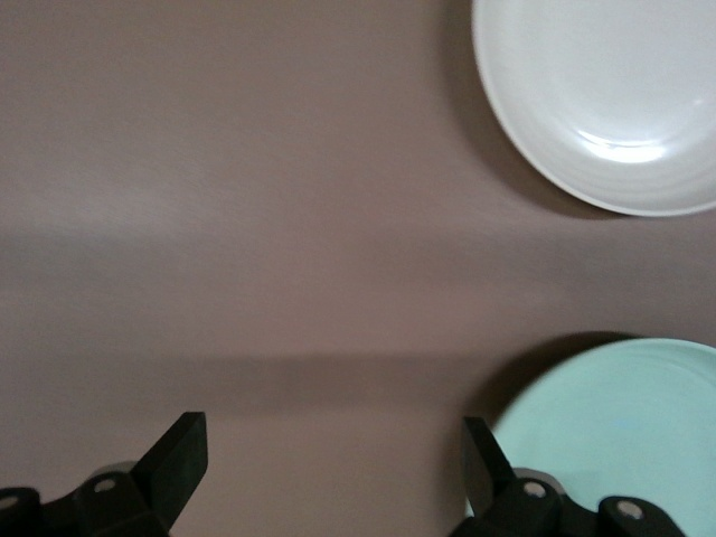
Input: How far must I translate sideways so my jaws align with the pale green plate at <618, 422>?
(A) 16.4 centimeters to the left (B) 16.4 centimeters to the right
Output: B
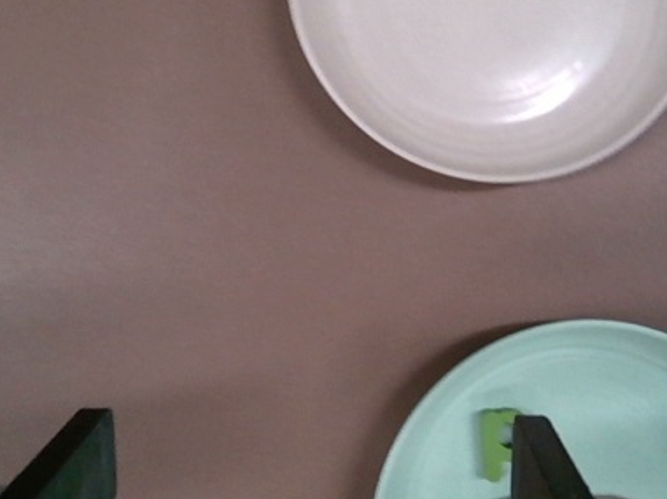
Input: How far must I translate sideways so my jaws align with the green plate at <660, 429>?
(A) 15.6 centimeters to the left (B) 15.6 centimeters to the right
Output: B
